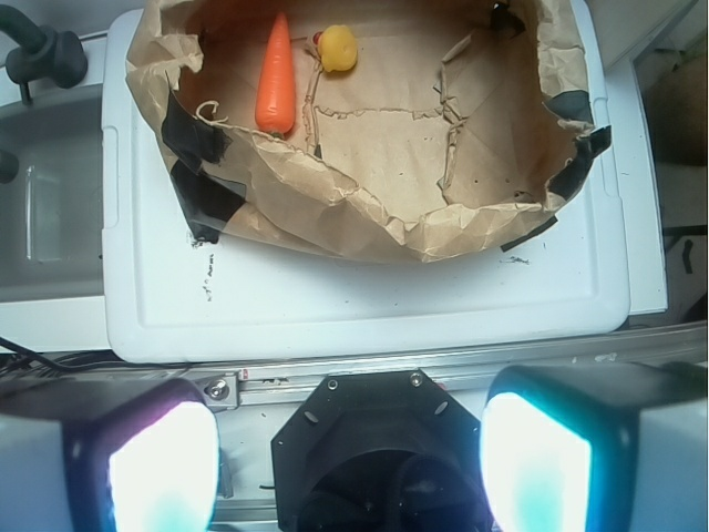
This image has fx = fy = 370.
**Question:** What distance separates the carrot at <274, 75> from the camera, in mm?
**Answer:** 262 millimetres from the camera.

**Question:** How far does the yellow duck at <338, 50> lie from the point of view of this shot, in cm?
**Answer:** Depth: 26.8 centimetres.

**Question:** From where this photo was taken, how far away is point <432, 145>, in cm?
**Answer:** Looks like 28.5 centimetres.

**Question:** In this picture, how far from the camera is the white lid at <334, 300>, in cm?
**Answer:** 28.1 centimetres or so.

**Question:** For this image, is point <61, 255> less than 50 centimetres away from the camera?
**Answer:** yes

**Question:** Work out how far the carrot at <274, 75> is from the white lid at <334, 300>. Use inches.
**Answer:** I'd say 6.8 inches.

